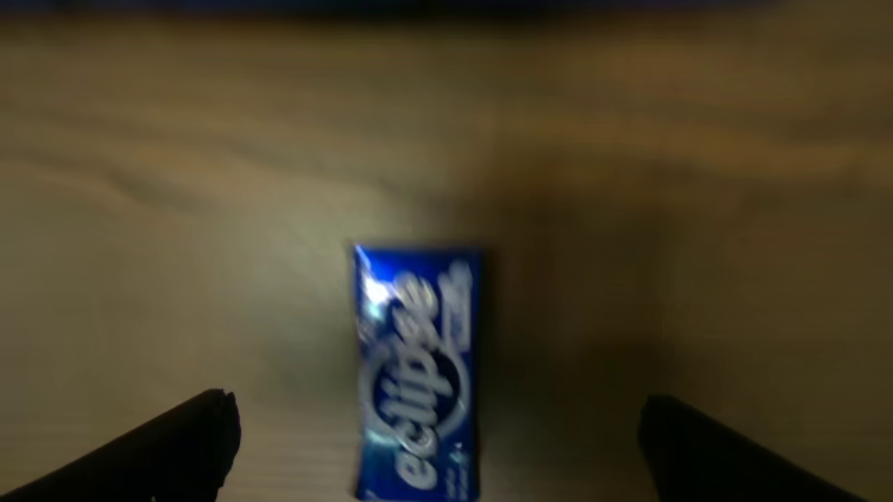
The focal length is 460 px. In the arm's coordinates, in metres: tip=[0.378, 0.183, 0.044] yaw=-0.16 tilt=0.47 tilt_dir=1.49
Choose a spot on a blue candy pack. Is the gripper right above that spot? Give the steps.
Blue candy pack: pixel (416, 286)
Going straight down, the gripper lands at: (450, 360)
Gap right in the image ~ -0.010 m
Gap up in the image ~ 0.021 m
Image right, in the arm's axes = (cos(yaw), sin(yaw)) = (cos(-0.16), sin(-0.16)) = (0.987, -0.159)
Image up, in the arm's axes = (-sin(yaw), cos(yaw)) = (0.159, 0.987)
Move = gap right * image right + gap up * image up = -0.010 * (0.987, -0.159) + 0.021 * (0.159, 0.987) = (-0.007, 0.022) m
Goal = tip + move = (0.378, 0.183) + (-0.007, 0.022) = (0.371, 0.205) m
Length of the move = sqrt((-0.007)**2 + 0.022**2) = 0.023 m
Lined up (within 0.02 m)? 0.023 >= 0.02, so no
